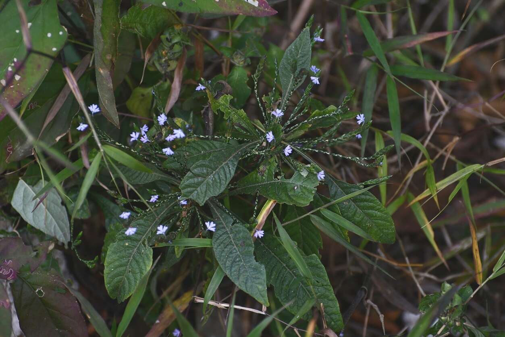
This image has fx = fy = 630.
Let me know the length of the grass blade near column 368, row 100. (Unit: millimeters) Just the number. 102
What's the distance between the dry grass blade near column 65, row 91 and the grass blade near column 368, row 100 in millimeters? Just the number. 314
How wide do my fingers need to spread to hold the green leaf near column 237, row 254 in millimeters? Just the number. 32
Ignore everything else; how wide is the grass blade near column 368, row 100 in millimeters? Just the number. 11
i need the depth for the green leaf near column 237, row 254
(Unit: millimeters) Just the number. 540
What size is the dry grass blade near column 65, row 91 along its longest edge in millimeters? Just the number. 92
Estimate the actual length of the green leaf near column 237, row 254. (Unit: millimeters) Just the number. 101
